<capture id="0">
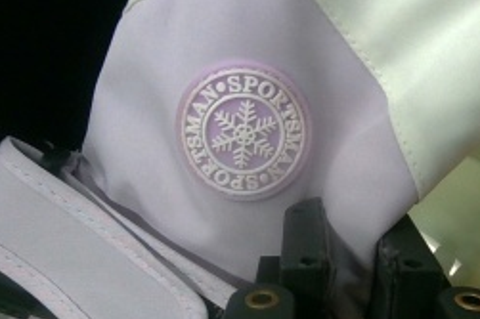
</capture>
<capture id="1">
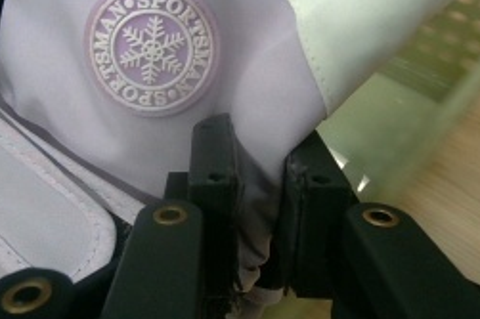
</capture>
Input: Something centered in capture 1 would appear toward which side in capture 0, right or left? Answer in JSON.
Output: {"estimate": "right"}
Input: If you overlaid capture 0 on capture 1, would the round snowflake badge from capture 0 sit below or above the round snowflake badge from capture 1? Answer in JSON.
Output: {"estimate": "below"}
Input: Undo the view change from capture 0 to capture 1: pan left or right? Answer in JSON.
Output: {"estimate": "left"}
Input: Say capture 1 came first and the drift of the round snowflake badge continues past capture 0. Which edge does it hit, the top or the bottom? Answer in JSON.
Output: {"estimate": "the bottom"}
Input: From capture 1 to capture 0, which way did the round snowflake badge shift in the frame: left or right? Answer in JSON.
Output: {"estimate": "right"}
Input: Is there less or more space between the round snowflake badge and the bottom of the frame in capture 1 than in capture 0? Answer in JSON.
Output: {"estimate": "more"}
